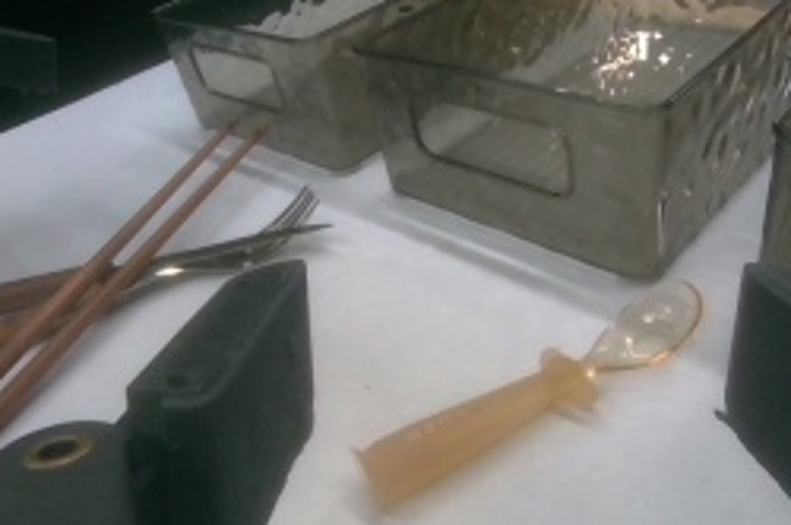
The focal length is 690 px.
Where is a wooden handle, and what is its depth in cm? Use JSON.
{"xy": [431, 447], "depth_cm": 20.7}
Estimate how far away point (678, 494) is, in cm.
19.9
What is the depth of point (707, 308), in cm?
25.6
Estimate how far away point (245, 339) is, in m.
0.081
